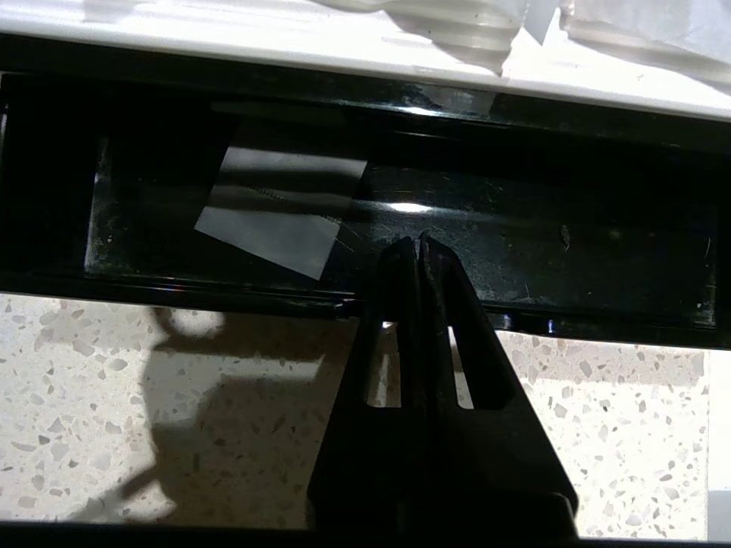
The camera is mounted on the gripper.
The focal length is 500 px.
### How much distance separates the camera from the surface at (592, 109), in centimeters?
10.4 cm

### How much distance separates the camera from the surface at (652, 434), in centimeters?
16.7 cm

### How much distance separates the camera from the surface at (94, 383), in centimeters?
15.6 cm

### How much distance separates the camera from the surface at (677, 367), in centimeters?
16.9 cm

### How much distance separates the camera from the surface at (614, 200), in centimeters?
16.6 cm

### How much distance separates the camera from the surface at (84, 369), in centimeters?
15.6 cm

